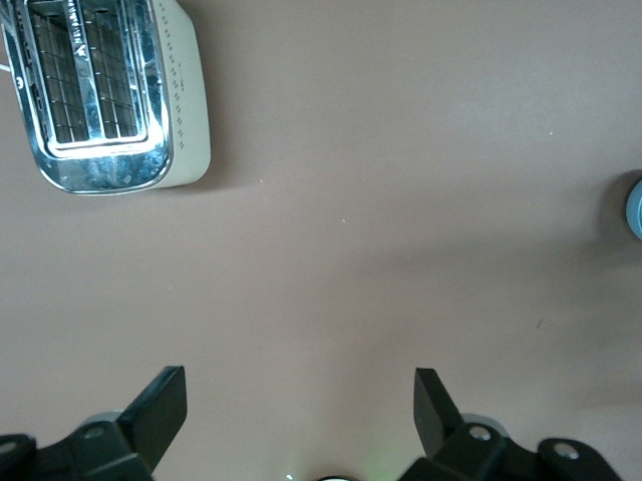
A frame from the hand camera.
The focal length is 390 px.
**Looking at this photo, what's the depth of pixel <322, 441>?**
Close to 26.9 in.

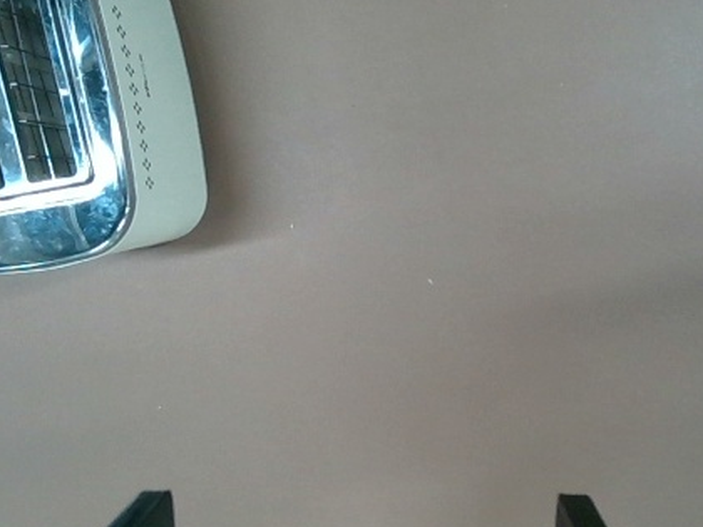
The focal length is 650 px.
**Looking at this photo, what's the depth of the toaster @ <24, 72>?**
Close to 18.5 in.

